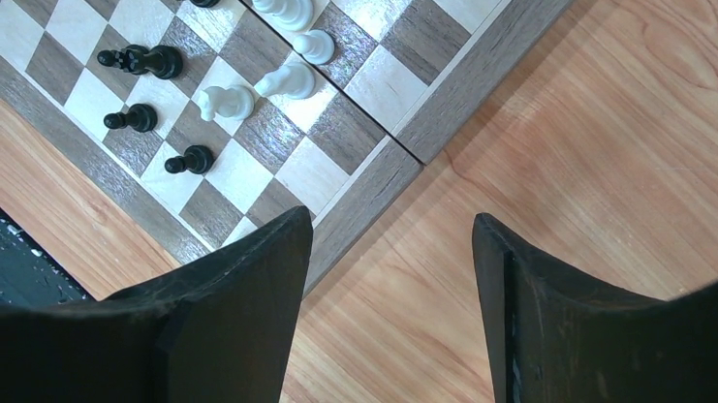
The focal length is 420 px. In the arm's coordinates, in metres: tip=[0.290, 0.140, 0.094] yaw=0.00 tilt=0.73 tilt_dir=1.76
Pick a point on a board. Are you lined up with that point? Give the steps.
Board: at (363, 198)
Where the gripper would land, going straight down: (422, 177)
Offset right in the image: about -0.027 m
Offset up in the image: about -0.007 m
Image right, in the arm's axes = (cos(yaw), sin(yaw)) = (cos(0.00), sin(0.00)) = (1.000, 0.000)
Image up, in the arm's axes = (-sin(yaw), cos(yaw)) = (0.000, 1.000)
Move = offset right * image right + offset up * image up = -0.027 * (1.000, 0.000) + (-0.007) * (0.000, 1.000) = (-0.027, -0.007) m
Target = tip + move = (0.290, 0.140) + (-0.027, -0.007) = (0.263, 0.133) m
Distance to move = sqrt((-0.027)^2 + (-0.007)^2) = 0.028 m
Lined up (within 0.02 m)? 0.028 >= 0.02, so no
